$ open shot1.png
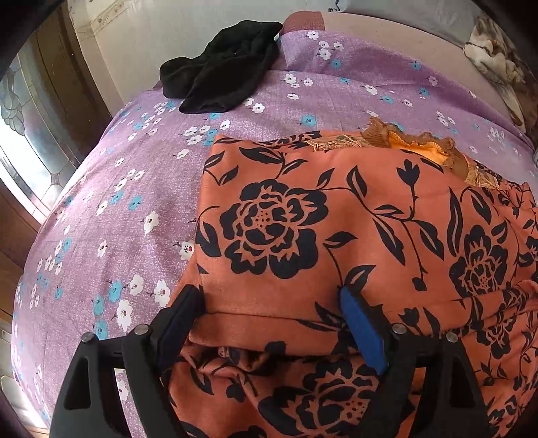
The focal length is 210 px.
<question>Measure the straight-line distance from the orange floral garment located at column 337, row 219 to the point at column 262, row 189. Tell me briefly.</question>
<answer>approx 0.058 m</answer>
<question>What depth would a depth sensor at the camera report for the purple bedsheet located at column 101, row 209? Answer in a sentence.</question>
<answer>I'd say 0.217 m.</answer>
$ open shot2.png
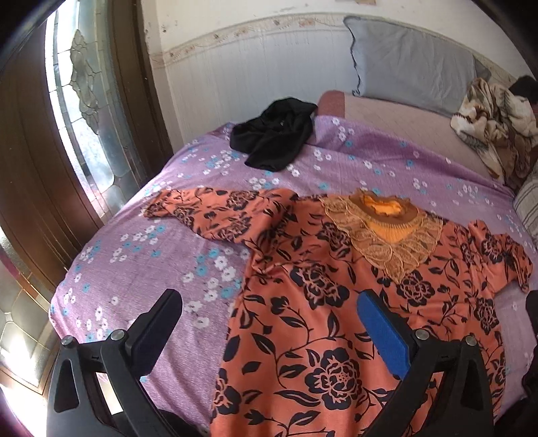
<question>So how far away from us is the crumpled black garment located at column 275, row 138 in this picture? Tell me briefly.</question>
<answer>Estimated at 0.568 m.</answer>
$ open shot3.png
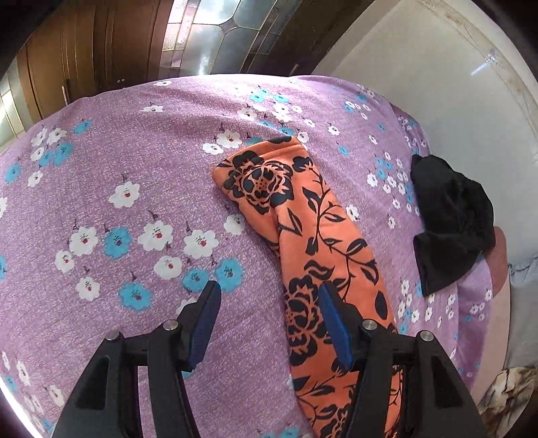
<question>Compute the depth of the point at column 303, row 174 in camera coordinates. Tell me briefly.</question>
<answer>Maybe 0.190 m.</answer>
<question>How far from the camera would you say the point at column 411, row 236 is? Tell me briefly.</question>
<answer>Maybe 0.295 m.</answer>
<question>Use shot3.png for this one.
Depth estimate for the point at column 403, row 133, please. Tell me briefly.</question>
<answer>Maybe 0.404 m.</answer>
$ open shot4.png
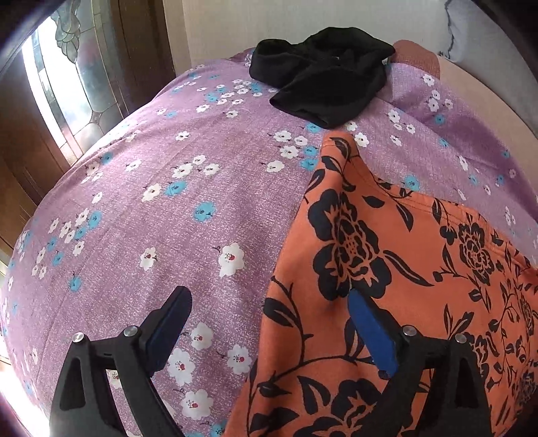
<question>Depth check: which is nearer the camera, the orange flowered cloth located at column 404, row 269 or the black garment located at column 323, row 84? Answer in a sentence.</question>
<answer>The orange flowered cloth is in front.</answer>
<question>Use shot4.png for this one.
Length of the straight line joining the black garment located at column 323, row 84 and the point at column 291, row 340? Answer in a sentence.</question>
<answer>My estimate is 0.344 m.</answer>
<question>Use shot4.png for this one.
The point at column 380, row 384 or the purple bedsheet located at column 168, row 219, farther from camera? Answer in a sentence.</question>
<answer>The farther one is the purple bedsheet located at column 168, row 219.</answer>
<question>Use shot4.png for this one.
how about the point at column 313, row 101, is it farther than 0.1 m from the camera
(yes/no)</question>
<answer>yes</answer>
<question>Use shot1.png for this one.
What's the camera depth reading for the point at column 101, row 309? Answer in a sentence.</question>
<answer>Its depth is about 0.132 m.</answer>
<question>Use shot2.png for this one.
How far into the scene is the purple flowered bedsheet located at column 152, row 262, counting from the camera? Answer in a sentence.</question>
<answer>The depth is 0.342 m.</answer>
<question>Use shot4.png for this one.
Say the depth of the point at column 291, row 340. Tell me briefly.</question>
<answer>About 0.096 m.</answer>
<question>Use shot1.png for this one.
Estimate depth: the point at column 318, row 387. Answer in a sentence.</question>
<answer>The camera is 0.080 m from the point at column 318, row 387.</answer>
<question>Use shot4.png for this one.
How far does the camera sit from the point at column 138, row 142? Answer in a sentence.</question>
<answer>I'd estimate 0.261 m.</answer>
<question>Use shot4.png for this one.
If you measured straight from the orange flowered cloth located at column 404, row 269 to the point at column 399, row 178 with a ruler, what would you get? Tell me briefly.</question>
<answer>0.145 m</answer>
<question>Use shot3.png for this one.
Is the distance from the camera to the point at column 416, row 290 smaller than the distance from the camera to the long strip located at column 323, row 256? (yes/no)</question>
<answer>no</answer>
